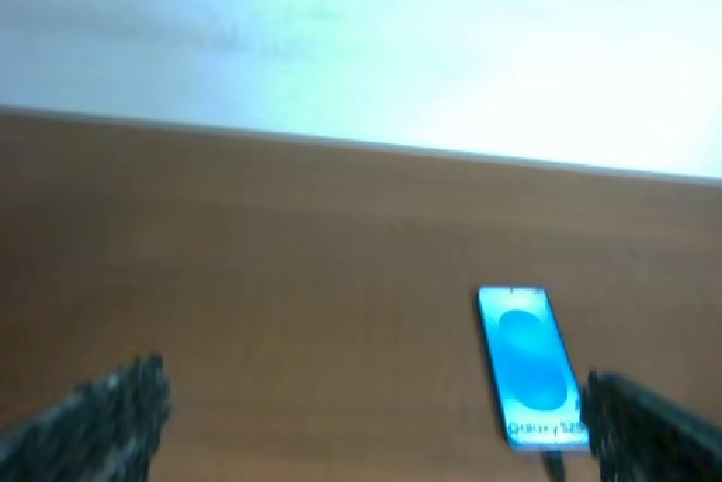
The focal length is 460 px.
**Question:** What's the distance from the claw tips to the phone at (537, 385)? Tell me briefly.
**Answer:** I estimate 35 cm.

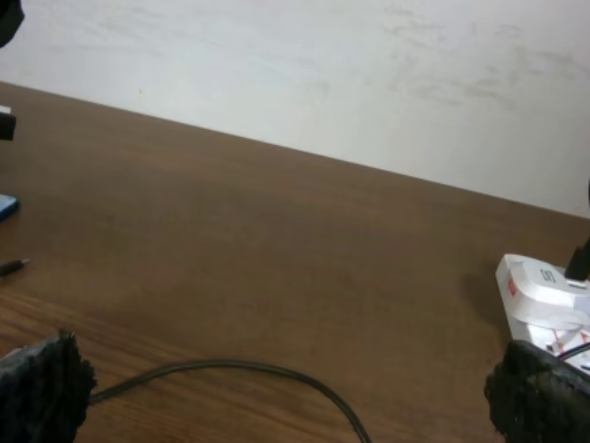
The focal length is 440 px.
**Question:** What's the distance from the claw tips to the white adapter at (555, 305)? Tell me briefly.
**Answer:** I estimate 31 cm.

